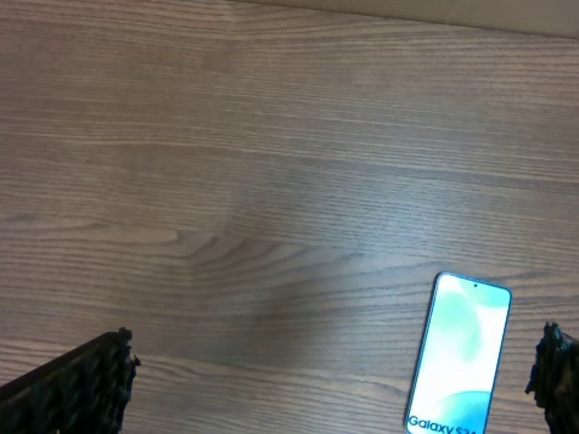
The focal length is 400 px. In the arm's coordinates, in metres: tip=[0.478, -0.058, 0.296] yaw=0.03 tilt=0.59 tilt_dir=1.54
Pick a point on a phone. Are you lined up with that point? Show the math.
Phone: pixel (448, 409)
Where the gripper would land: (307, 288)
Gap right in the picture ~ 0.136 m
Gap up in the picture ~ -0.112 m
Picture right, in the arm's axes = (cos(yaw), sin(yaw)) = (cos(0.03), sin(0.03)) = (1.000, 0.030)
Picture up, in the arm's axes = (-sin(yaw), cos(yaw)) = (-0.030, 1.000)
Move = gap right * picture right + gap up * picture up = 0.136 * (1.000, 0.030) + (-0.112) * (-0.030, 1.000) = (0.139, -0.108) m
Target = tip + move = (0.478, -0.058) + (0.139, -0.108) = (0.617, -0.166) m
Distance to move = sqrt(0.139**2 + (-0.108)**2) = 0.176 m
Lined up (within 0.02 m)? 0.176 >= 0.02, so no
